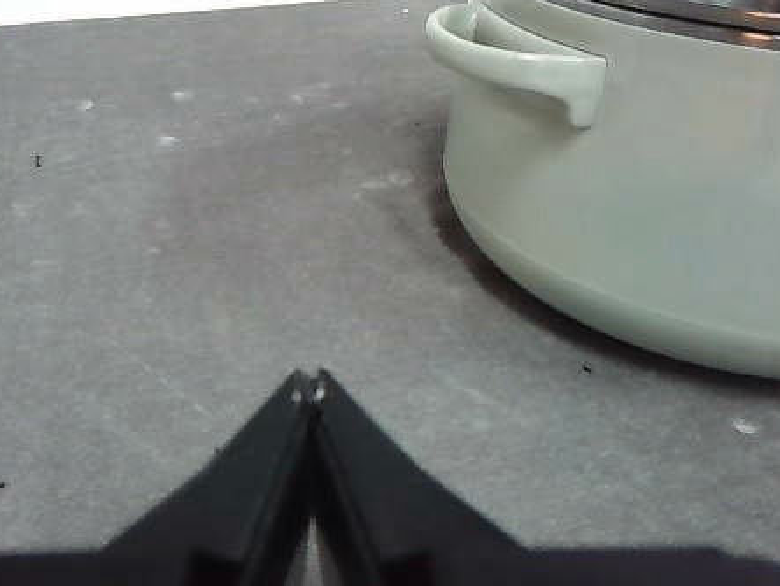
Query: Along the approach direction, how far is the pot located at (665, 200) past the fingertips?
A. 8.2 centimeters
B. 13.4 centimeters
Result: B
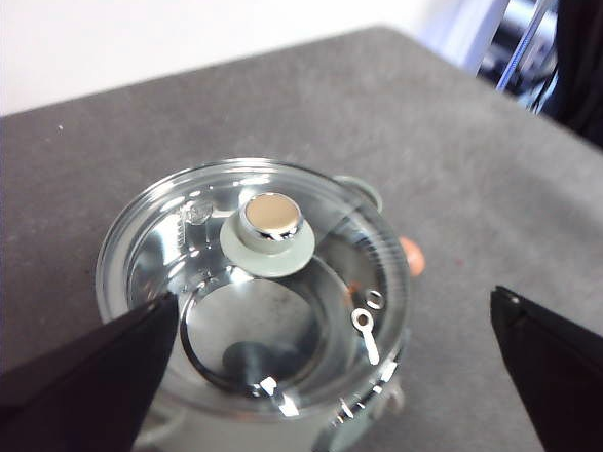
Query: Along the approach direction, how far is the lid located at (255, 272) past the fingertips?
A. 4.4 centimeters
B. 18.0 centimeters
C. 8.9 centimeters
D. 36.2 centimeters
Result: B
